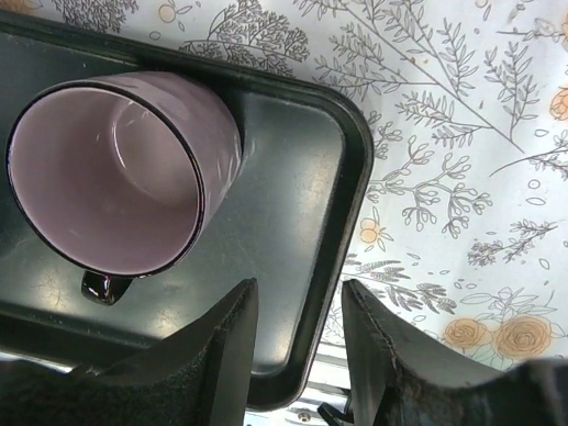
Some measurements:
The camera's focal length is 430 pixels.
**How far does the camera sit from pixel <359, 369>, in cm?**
Its depth is about 10.4 centimetres.

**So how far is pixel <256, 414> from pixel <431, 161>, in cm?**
Just about 24.9 centimetres.

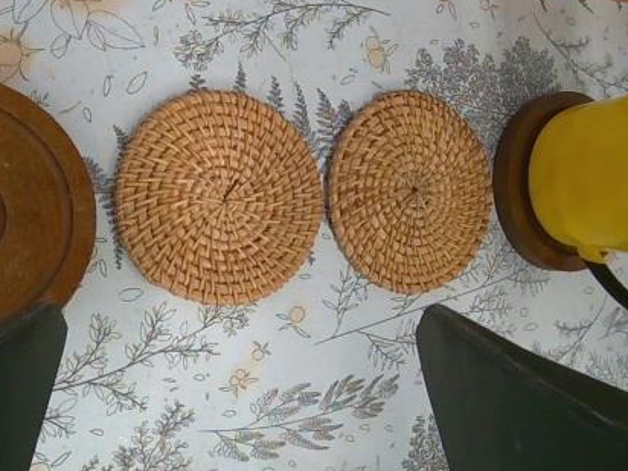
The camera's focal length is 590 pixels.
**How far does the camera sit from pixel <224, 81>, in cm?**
Its depth is about 27.2 centimetres.

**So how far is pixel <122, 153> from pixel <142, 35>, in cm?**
Just about 5.3 centimetres.

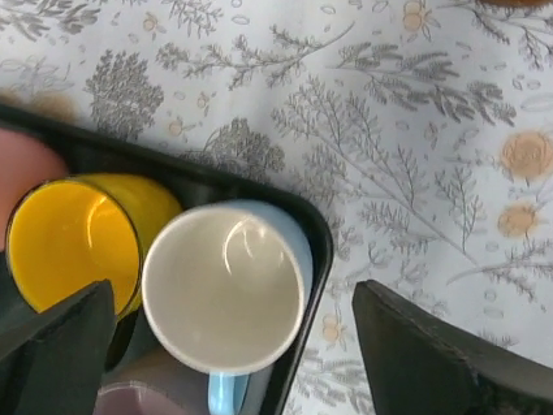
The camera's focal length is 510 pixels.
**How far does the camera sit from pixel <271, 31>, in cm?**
Its depth is about 32.9 centimetres.

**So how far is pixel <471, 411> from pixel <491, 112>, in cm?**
Just about 26.8 centimetres.

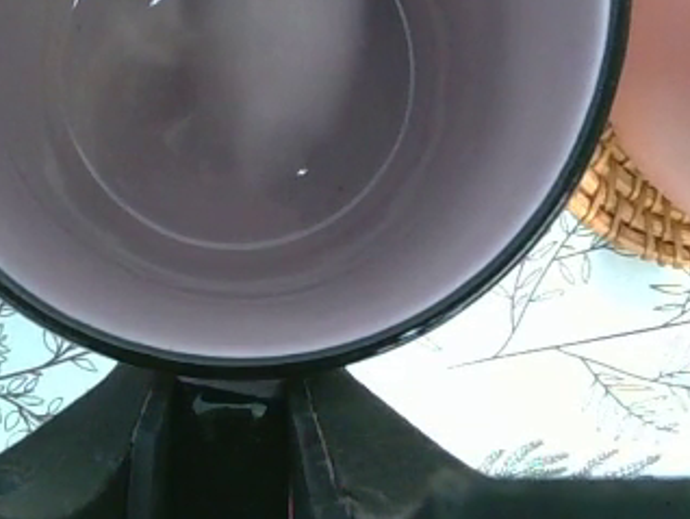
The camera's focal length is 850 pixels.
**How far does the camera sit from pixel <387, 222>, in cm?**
Its depth is about 13.1 centimetres.

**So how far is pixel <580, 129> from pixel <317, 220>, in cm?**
Just about 5.4 centimetres.

